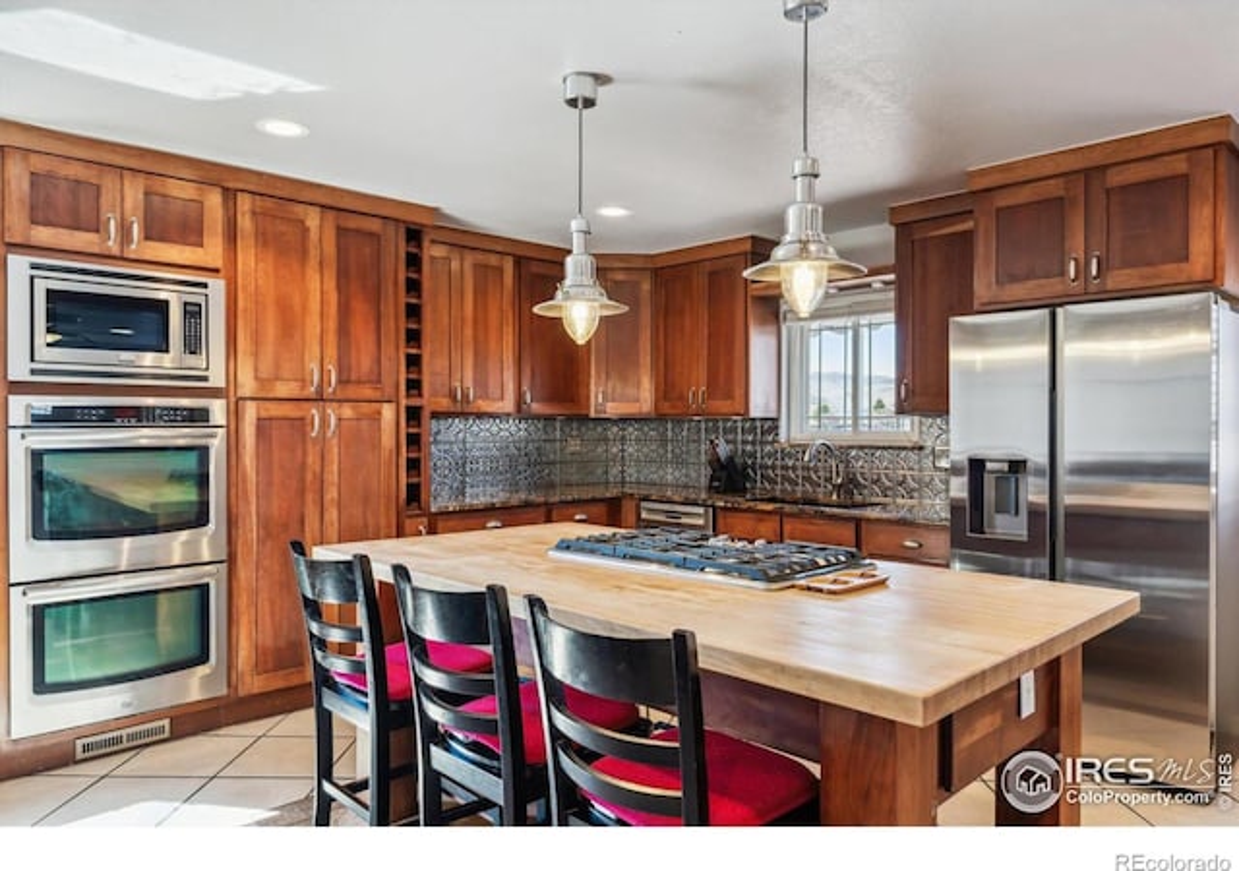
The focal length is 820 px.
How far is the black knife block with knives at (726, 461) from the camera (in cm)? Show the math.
Endpoints: (723, 437), (725, 494)
True size ≈ 35.4 cm
Apparent size = √((725 − 723)² + (494 − 437)²) = 57 px
Distance = focal length × true size / apparent size = 820 × 35.4 / 57 = 509.3 cm
